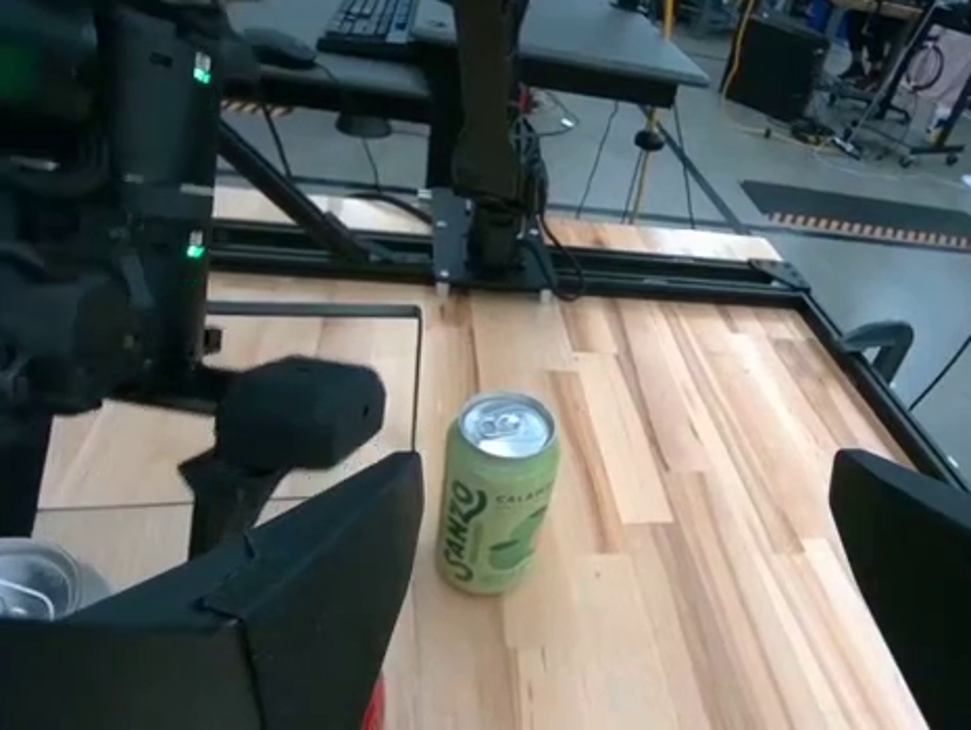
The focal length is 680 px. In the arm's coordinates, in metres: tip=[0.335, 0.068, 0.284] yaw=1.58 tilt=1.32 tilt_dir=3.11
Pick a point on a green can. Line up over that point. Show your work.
Green can: pixel (501, 491)
Where the gripper would land: below the image
Gap right in the image ≈ -0.017 m
Gap up in the image ≈ 0.180 m
Image right, in the arm's axes = (cos(yaw), sin(yaw)) = (cos(1.58), sin(1.58)) = (-0.009, 1.000)
Image up, in the arm's axes = (-sin(yaw), cos(yaw)) = (-1.000, -0.009)
Move = gap right × image right + gap up × image up = -0.017 × (-0.009, 1.000) + 0.180 × (-1.000, -0.009) = (-0.180, -0.019) m
Goal = tip + move = (0.335, 0.068) + (-0.180, -0.019) = (0.155, 0.049) m
Length of the move = √((-0.180)² + (-0.019)²) = 0.181 m
Lined up before moving (within 0.02 m)? 0.181 ≥ 0.02, so no
